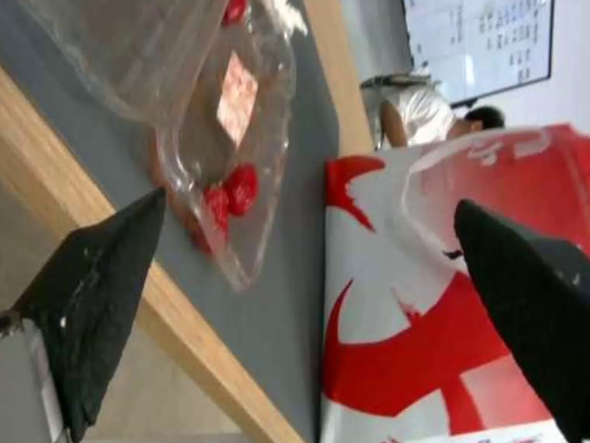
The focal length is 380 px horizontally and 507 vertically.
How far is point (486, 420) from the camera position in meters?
0.320

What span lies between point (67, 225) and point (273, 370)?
19.7cm

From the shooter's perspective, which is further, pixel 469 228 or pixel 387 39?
pixel 387 39

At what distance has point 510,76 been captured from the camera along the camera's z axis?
2.920 metres

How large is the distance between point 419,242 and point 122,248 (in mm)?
327

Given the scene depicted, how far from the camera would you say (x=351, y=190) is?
18.50 inches

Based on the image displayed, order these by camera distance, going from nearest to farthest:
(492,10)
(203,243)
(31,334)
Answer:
1. (31,334)
2. (203,243)
3. (492,10)

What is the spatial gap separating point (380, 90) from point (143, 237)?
2.174 meters

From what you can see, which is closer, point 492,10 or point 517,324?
point 517,324

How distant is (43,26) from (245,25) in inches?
7.76

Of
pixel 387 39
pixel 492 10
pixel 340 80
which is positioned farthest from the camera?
pixel 387 39

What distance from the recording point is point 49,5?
15.3cm

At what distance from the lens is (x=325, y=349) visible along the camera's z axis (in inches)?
16.28

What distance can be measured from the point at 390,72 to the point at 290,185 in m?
3.193

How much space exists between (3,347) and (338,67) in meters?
0.659

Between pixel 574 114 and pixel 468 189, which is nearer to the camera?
pixel 468 189

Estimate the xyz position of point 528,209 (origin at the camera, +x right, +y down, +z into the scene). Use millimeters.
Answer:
(194, -8, 321)

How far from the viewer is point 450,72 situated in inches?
123.86

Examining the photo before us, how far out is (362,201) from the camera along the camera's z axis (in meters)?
0.449

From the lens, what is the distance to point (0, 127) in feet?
0.442

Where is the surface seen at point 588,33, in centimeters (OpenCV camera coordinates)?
(197.7, -95.3, 259.3)

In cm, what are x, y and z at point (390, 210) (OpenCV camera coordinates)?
(10.4, -0.9, 41.8)

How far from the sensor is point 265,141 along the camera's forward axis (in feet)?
0.935
